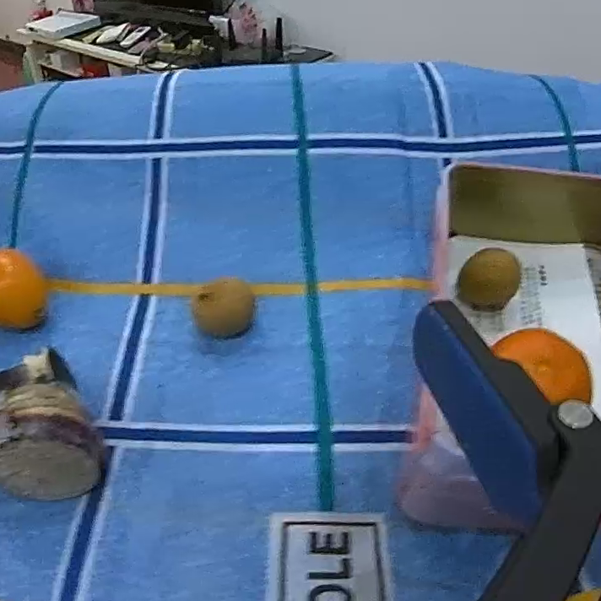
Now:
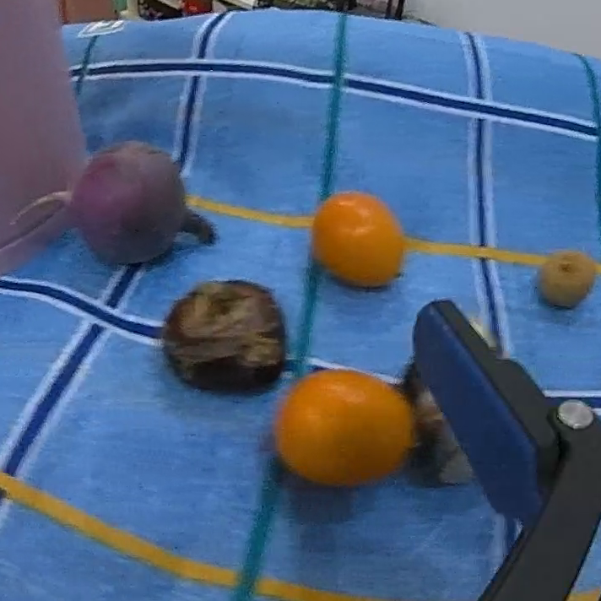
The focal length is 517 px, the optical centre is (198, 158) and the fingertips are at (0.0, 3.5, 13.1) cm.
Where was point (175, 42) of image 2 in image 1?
out of view
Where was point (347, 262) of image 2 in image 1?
out of view
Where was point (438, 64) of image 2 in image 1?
[123, 113]
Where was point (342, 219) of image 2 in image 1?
out of view
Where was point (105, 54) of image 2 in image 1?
out of view
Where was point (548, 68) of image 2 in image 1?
[245, 90]
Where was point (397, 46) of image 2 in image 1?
[89, 104]
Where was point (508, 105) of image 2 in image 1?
[188, 138]
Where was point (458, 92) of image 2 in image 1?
[137, 136]
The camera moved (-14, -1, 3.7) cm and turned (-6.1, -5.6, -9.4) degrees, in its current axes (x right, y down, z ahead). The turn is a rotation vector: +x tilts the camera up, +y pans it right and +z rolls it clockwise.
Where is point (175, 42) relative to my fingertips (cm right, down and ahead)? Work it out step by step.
Match in image 1: out of view, so can't triangulate
Depth by eye ≈ 29.9 cm
Right of the camera = (x - centre x) * depth / focal length = (175 - 198) * 29.9 / 517 = -1.3 cm
Down from the camera = (y - centre y) * depth / focal length = (42 - 158) * 29.9 / 517 = -6.7 cm
Offset = (right, down, depth) - fingertips = (-1.3, -6.7, 29.9) - (0.0, 3.5, 13.1) = (-1.3, -10.2, 16.8) cm
Between the fingers? no
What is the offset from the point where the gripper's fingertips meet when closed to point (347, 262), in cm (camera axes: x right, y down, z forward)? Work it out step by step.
Match in image 1: out of view, so can't triangulate
Depth by eye ≈ 19.4 cm
Right of the camera ≈ 5.8 cm
Down from the camera ≈ 4.0 cm
Offset = (right, down, depth) - fingertips = (5.8, 4.0, 19.4) - (0.0, 3.5, 13.1) = (5.8, 0.5, 6.3) cm
Between the fingers? no
